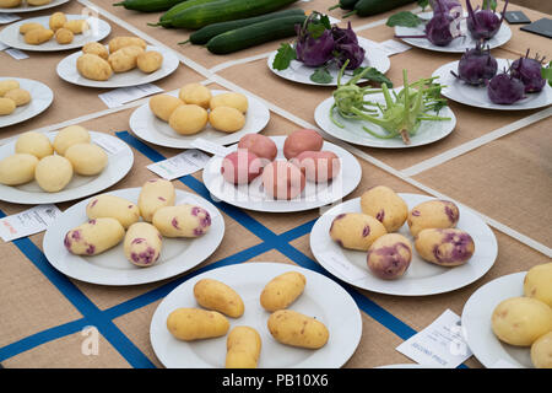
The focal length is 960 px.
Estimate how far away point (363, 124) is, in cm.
161.8
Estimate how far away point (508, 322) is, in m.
1.084
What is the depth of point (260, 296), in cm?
116.7
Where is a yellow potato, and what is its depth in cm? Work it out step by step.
Location: (196, 324)
Opposite edges: (167, 323), (228, 324)
Size in pixels = sqrt((228 - 167)**2 + (324 - 323)**2) = 61 px
True size ~ 7.1 cm
Distance from the camera = focal length * true size / size in pixels = 960 * 7.1 / 61 = 111.7 cm
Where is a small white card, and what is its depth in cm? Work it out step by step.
Location: (438, 343)
Opposite edges: (399, 351), (463, 337)
Size in pixels = sqrt((463 - 399)**2 + (351 - 337)**2) = 66 px
True size ~ 7.8 cm
Distance from the camera = focal length * true size / size in pixels = 960 * 7.8 / 66 = 113.5 cm
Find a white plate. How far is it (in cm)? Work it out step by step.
Location: (255, 316)
Opposite edges: (150, 328), (358, 316)
Size in pixels = sqrt((358 - 150)**2 + (328 - 316)**2) = 208 px
True size ~ 24.9 cm
Distance from the camera = focal length * true size / size in pixels = 960 * 24.9 / 208 = 114.9 cm
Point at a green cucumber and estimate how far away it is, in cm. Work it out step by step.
Location: (234, 25)
Opposite edges: (180, 42), (303, 10)
Size in pixels = sqrt((303 - 180)**2 + (42 - 10)**2) = 127 px
True size ~ 26.7 cm
Distance from the camera = focal length * true size / size in pixels = 960 * 26.7 / 127 = 201.8 cm
